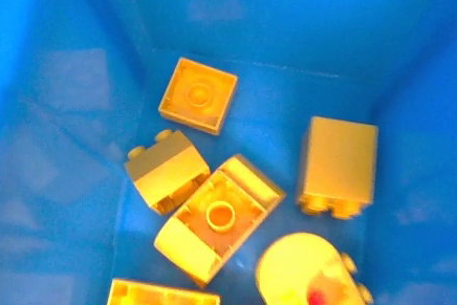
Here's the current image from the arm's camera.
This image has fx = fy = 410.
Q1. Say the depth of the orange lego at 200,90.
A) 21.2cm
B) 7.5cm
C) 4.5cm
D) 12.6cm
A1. A

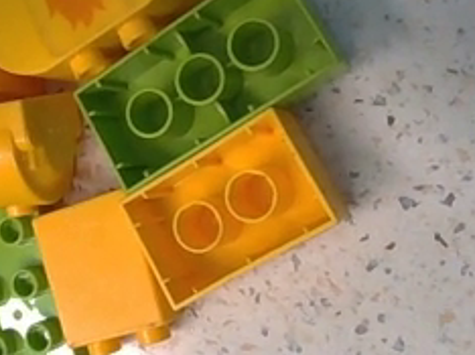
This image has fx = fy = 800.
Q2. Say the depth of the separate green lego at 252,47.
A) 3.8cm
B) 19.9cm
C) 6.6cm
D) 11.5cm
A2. B

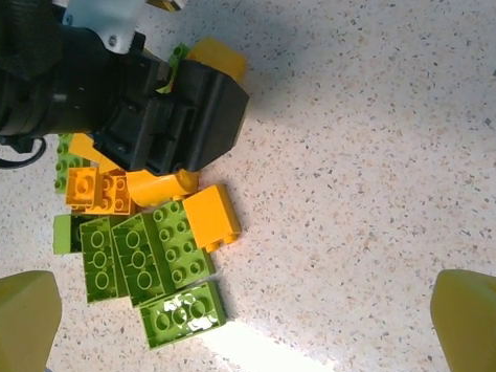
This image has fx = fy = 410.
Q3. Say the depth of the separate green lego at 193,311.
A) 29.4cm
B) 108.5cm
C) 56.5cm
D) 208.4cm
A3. A

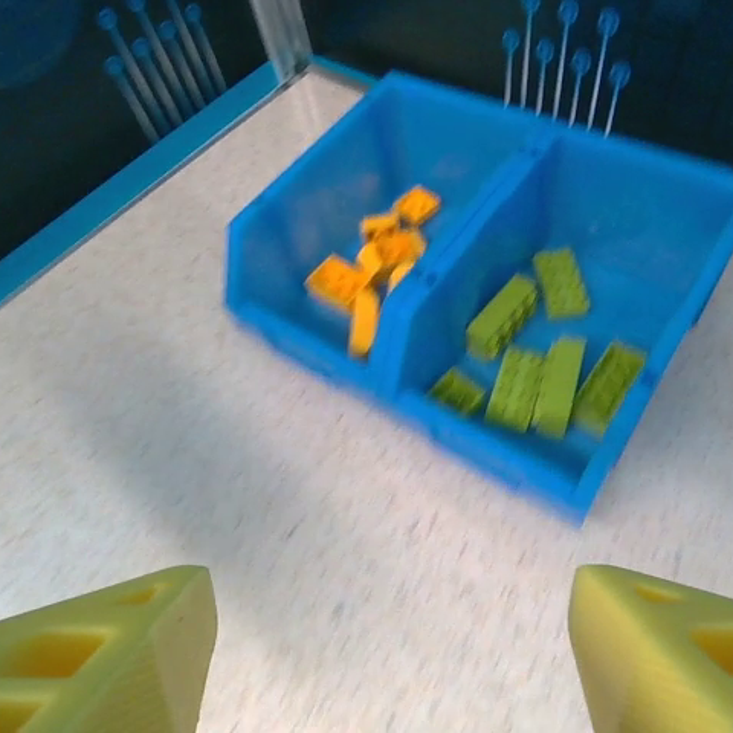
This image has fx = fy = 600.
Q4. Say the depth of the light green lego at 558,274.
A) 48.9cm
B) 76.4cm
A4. A

